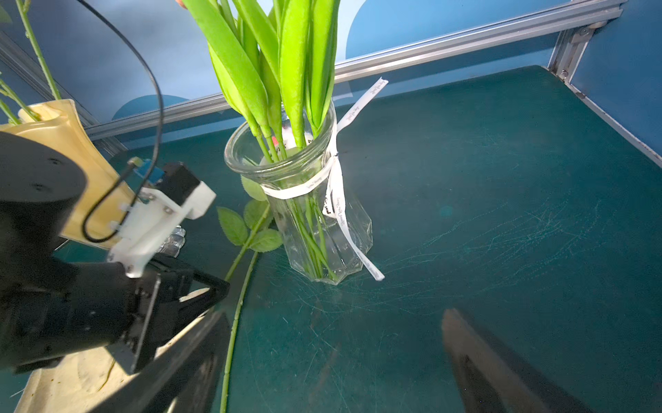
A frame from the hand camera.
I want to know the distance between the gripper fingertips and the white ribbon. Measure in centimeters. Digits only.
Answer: 13.3
